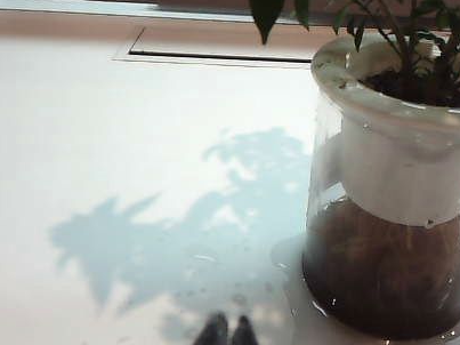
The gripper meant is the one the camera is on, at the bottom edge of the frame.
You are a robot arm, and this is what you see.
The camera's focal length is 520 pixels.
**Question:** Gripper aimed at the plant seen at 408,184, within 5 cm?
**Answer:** no

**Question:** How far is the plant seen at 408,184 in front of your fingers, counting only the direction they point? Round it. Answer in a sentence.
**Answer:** In the pointing direction, the distance still to close between the jaws and the plant seen at 408,184 is 13 cm.

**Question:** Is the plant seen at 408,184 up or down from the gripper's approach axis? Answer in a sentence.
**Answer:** For pointing at the plant seen at 408,184, the required vertical shift in the tool frame is down.

